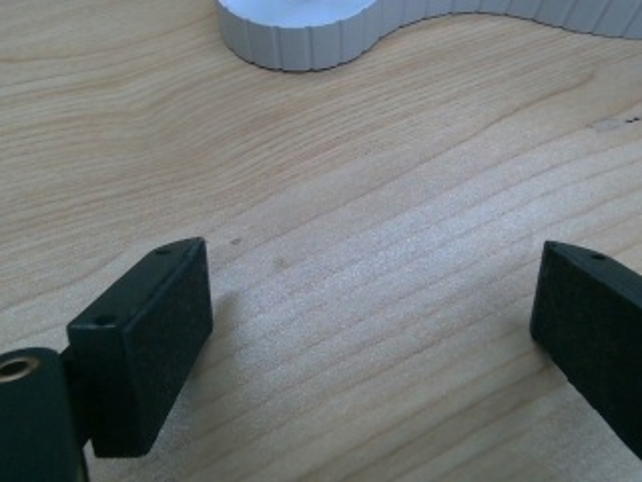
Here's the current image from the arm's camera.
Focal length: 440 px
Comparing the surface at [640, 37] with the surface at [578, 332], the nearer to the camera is the surface at [578, 332].
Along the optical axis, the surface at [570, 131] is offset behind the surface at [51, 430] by 0.086 meters.
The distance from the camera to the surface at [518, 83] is 0.141 meters.
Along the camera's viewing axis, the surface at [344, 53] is 0.142 meters out.
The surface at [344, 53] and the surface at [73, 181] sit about 0.092 meters from each other.
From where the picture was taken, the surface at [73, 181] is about 0.123 meters away.
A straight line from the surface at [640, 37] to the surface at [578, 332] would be 0.134 meters long.
